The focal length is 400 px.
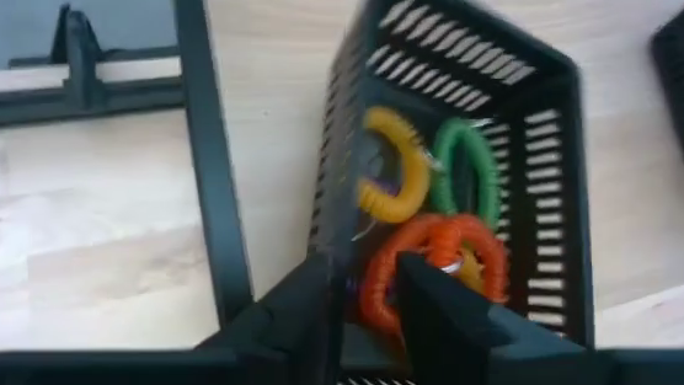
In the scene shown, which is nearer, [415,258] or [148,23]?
[415,258]

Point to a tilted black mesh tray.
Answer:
[548, 155]

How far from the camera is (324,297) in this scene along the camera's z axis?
8.5 cm

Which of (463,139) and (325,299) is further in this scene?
(463,139)

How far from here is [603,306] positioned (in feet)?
0.715

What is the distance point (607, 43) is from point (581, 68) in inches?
1.30

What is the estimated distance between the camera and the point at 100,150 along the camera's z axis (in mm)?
296

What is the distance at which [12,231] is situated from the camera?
0.265 meters

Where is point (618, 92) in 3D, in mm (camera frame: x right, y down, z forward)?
(176, -64, 259)

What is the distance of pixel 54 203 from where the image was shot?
0.911 feet

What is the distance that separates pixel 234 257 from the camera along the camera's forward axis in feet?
0.441

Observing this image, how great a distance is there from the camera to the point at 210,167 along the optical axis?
13.9 centimetres

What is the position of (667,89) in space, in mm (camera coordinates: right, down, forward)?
(216, -69, 270)

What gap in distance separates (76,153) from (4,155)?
1.81 inches

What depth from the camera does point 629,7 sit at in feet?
0.922

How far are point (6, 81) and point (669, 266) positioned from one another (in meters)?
0.459

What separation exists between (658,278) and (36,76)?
1.443 feet

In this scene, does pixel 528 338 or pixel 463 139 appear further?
pixel 463 139
